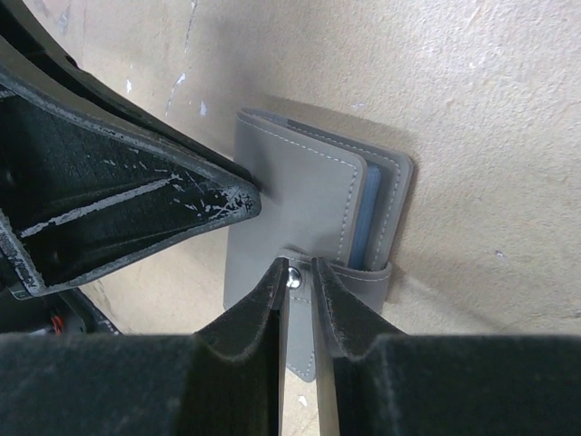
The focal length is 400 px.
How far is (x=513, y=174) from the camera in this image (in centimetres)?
11.8

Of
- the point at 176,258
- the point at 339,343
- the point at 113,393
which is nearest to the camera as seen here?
the point at 113,393

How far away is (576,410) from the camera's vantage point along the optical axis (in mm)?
29

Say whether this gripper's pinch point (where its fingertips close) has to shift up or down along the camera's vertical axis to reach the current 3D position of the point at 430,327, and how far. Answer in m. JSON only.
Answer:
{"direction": "down", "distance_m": 0.025}

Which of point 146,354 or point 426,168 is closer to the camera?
point 146,354

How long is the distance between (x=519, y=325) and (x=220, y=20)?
174 mm

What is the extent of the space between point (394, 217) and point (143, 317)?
252mm

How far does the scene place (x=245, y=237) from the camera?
183 mm

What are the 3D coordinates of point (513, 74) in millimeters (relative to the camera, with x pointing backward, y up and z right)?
(-111, 41, 64)

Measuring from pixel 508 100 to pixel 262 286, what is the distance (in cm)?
9.0

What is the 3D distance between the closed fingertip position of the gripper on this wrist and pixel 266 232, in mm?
28

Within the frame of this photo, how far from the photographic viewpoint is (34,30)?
0.442ft

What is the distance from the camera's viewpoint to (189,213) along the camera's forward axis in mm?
147

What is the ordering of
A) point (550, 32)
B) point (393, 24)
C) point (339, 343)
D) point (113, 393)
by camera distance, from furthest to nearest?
1. point (393, 24)
2. point (550, 32)
3. point (339, 343)
4. point (113, 393)

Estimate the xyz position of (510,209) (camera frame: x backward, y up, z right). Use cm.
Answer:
(-12.1, 0.3, 6.9)

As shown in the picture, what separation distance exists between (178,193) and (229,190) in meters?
0.02

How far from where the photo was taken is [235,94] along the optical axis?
0.19 meters

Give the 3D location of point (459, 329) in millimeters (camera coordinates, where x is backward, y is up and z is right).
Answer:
(-143, -41, 63)

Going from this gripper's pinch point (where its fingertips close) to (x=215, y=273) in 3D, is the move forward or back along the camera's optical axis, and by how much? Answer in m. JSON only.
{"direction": "forward", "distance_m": 0.088}

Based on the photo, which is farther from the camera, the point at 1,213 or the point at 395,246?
the point at 395,246

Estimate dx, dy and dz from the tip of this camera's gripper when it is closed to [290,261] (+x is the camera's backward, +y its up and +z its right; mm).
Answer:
(-10, 0, -3)

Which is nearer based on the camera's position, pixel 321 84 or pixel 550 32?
pixel 550 32

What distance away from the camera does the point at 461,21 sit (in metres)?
0.12

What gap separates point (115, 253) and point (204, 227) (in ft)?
0.11

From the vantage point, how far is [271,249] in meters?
0.17

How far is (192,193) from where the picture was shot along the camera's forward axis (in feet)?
0.47
